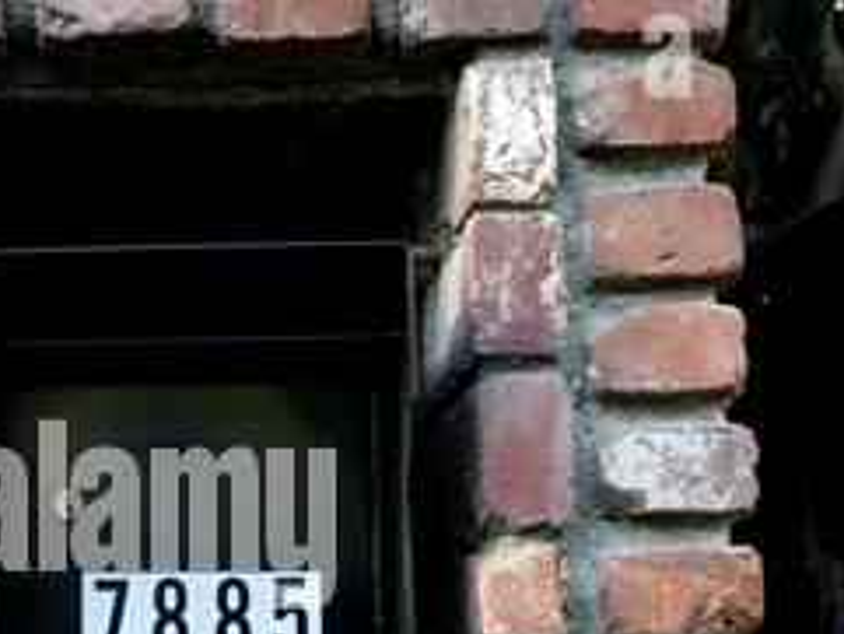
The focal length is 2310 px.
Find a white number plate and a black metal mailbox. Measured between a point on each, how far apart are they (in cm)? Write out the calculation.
White number plate: at (201, 621), depth ≈ 137.4 cm
Black metal mailbox: at (194, 460), depth ≈ 144.1 cm
Offset across the image ≈ 9.9 cm
Depth offset = 144.1 - 137.4 = 6.7 cm
Distance = √(offset across the image² + depth offset²) = √(9.9² + 6.7²) = 12.0 cm
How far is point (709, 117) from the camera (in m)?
1.32
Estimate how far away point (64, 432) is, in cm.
144.7
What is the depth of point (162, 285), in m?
1.41
